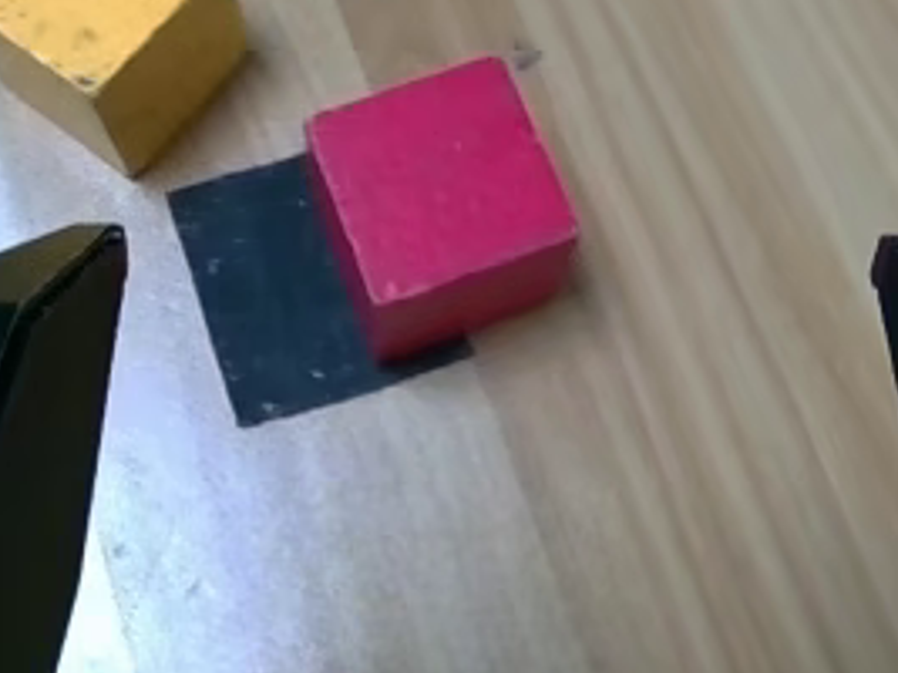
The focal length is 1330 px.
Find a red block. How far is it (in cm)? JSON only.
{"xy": [449, 213], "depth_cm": 23.7}
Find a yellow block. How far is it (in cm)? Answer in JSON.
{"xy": [105, 11], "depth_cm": 24.9}
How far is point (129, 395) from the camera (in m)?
0.263
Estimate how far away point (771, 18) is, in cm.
29.9
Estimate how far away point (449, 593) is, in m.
0.249
